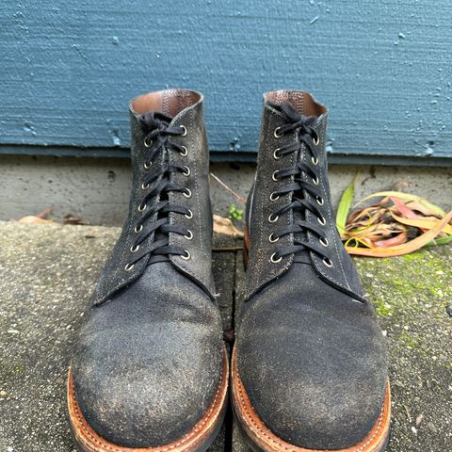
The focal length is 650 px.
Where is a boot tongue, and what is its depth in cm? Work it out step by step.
Position in the image: (298, 194)
Opposite edges: (289, 102), (304, 262)
Size in the image = √((304 − 289)² + (262 − 102)²) = 161 px
Real size ≈ 13.0 cm
Depth = focal length × real size ÷ size in the image = 650 × 13.0 ÷ 161 = 52.5 cm
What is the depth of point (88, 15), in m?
0.64
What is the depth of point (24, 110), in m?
0.70
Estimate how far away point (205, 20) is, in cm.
64.2
